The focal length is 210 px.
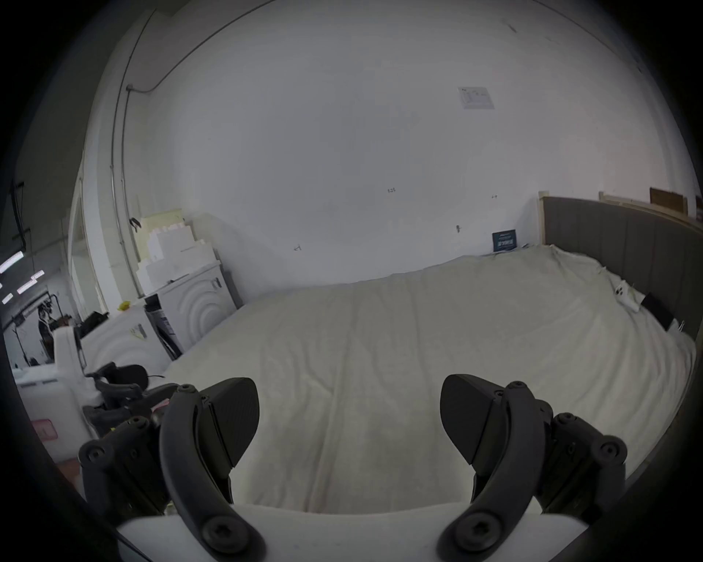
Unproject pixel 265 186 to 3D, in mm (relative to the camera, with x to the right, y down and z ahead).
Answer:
(-554, -610, 1180)

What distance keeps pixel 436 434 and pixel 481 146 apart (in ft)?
4.470

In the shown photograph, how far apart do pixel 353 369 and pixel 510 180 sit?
1329mm

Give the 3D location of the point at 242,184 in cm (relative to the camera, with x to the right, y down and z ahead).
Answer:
(-73.7, -66.0, 119.1)

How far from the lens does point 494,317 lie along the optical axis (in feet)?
1.777

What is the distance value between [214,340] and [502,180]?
1.816 metres

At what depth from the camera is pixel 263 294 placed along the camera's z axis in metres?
1.396

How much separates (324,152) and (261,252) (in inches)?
30.47

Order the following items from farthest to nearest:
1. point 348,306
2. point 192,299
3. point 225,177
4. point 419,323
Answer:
1. point 225,177
2. point 192,299
3. point 348,306
4. point 419,323

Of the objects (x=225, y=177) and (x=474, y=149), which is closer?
(x=474, y=149)

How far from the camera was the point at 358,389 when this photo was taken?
45.3 cm

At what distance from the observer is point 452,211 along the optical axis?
3.493ft

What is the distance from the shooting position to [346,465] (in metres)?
0.278

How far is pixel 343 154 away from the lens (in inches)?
41.30

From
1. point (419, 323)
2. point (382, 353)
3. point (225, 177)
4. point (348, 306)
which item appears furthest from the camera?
point (225, 177)

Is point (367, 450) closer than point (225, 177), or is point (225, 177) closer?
point (367, 450)

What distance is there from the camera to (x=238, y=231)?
132.4 centimetres

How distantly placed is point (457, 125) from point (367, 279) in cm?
110.2

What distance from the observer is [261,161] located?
1.121m

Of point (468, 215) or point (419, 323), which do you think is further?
point (468, 215)

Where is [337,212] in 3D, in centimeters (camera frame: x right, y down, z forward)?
(-8.4, -40.3, 117.7)

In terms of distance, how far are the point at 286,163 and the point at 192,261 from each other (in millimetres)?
882

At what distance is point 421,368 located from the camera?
0.464 meters
